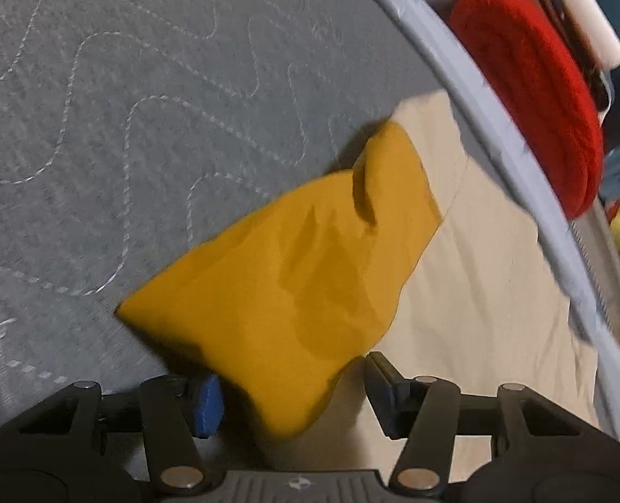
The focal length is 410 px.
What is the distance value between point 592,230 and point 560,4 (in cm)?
90.8

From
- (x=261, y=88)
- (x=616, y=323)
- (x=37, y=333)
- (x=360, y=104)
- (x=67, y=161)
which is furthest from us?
(x=616, y=323)

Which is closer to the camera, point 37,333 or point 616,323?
point 37,333

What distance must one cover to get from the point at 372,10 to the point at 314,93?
13.25 inches

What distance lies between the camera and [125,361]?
0.475 feet

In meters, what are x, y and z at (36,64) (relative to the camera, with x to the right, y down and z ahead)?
(-0.140, -0.097, 0.154)

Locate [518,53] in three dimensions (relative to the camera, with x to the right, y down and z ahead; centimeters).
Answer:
(43.0, -41.1, 67.5)

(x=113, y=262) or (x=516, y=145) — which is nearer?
(x=113, y=262)

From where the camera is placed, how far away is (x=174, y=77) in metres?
0.216

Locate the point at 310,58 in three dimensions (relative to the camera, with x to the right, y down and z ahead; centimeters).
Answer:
(0.0, -17.5, 33.4)

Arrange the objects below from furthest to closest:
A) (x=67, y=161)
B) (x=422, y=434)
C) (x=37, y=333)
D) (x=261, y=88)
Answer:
(x=261, y=88) > (x=67, y=161) > (x=37, y=333) > (x=422, y=434)

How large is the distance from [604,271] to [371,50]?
1.409 meters

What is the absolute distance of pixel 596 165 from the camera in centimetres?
72.2

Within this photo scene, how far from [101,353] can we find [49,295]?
0.031 m

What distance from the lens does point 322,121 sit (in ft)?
1.008

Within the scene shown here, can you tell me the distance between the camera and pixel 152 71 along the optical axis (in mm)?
206

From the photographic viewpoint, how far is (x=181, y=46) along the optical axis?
0.229m

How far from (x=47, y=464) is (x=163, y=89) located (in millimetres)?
206

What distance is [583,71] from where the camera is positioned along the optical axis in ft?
2.343

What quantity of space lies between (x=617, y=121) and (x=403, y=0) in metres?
0.711

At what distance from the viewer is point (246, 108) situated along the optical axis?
25.1 centimetres

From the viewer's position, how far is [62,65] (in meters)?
0.165

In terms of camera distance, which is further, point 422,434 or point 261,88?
point 261,88
